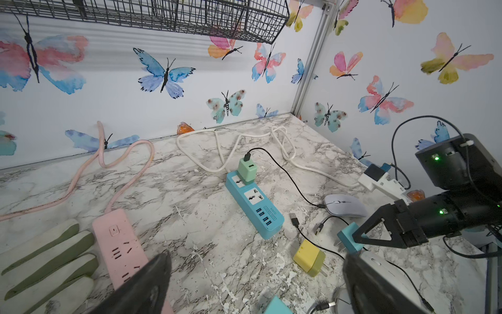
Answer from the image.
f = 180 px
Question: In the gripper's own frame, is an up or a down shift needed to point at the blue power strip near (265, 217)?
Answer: Down.

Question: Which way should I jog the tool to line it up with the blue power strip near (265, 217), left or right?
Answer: right

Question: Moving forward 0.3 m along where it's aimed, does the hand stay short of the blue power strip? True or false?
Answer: False.

